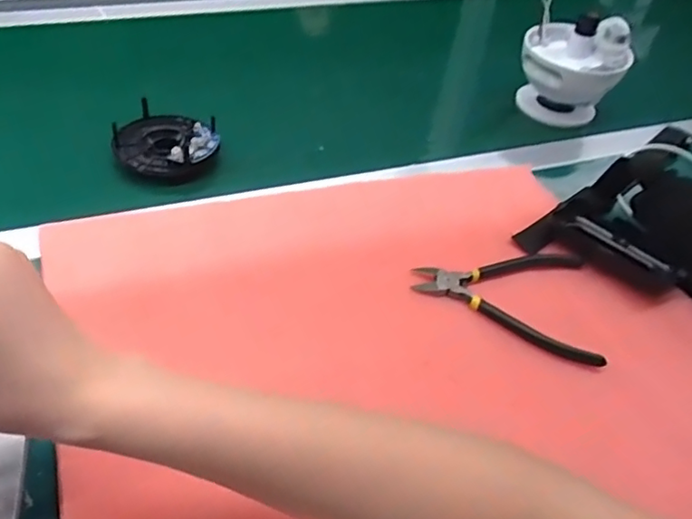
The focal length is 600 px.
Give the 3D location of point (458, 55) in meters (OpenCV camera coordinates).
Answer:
(0.207, -0.378, 1.167)

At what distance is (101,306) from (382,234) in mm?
255

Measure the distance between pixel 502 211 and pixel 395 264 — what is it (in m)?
0.130

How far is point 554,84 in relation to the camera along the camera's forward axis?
0.734 metres

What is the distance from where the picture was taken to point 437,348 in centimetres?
51.2

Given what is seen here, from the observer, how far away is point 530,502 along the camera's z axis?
26.7 cm

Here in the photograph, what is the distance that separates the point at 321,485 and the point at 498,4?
101.8 cm

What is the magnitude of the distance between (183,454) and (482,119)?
1017 millimetres

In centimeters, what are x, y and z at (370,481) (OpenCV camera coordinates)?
(1.1, 10.2, 27.2)

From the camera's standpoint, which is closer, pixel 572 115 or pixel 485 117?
pixel 572 115

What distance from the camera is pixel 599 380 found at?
1.540ft

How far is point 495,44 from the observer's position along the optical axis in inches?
43.06

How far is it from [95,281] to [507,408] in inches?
14.50

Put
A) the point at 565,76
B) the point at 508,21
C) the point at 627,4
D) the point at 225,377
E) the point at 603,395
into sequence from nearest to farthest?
the point at 603,395, the point at 225,377, the point at 565,76, the point at 508,21, the point at 627,4

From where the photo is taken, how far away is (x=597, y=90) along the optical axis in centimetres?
74.4

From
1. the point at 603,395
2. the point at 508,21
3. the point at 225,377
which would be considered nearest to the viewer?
the point at 603,395

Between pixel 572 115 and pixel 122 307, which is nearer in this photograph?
pixel 122 307

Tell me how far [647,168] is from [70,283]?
20.40 inches

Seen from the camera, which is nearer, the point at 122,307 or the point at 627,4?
the point at 122,307

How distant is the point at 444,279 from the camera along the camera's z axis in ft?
1.647

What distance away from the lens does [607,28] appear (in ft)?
2.473

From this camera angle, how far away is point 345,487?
10.70 inches

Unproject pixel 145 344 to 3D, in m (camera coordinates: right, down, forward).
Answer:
(-0.174, 0.074, 0.504)
